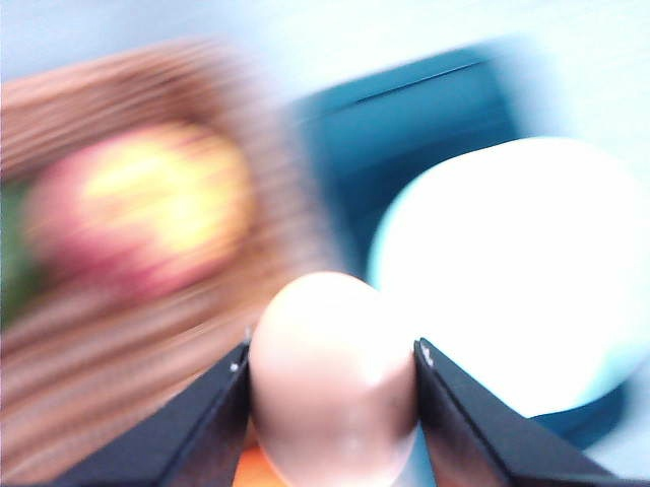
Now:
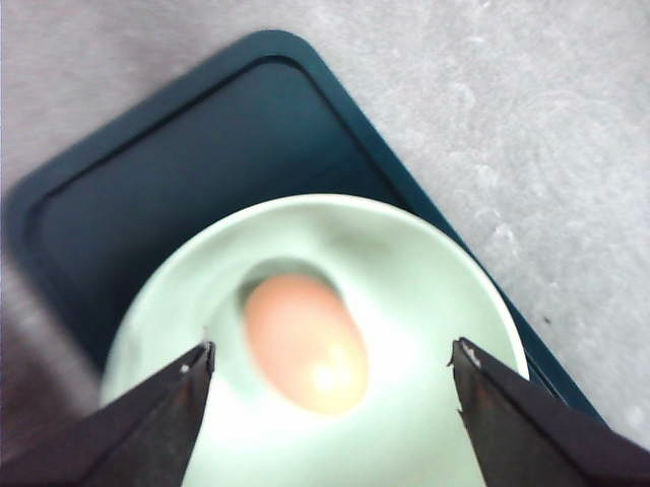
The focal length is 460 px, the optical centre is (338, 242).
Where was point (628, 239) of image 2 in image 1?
out of view
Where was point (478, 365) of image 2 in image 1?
on the gripper
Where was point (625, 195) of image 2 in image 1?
out of view
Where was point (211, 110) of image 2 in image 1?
[414, 97]
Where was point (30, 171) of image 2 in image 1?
[289, 103]
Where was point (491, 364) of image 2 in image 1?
on the gripper
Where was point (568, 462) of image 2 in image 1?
on the gripper
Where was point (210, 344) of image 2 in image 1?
on the gripper
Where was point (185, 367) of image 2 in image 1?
on the gripper
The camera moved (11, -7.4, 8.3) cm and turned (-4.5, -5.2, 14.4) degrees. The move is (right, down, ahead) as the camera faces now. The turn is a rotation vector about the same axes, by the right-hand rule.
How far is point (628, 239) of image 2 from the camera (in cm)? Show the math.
Same point in image 1: out of view, so can't triangulate
Depth by eye ≈ 23.2 cm
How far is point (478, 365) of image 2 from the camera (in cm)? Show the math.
Same point in image 1: it moves with the camera, so can't triangulate
Depth by eye ≈ 10.9 cm
